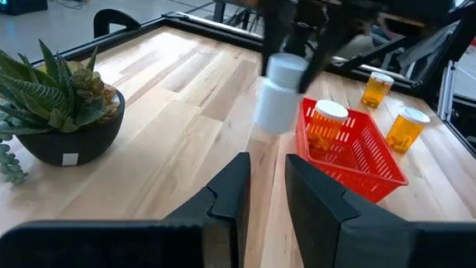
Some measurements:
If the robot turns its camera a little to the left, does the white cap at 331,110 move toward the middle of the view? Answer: No
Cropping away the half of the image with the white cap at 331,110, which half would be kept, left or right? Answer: Left
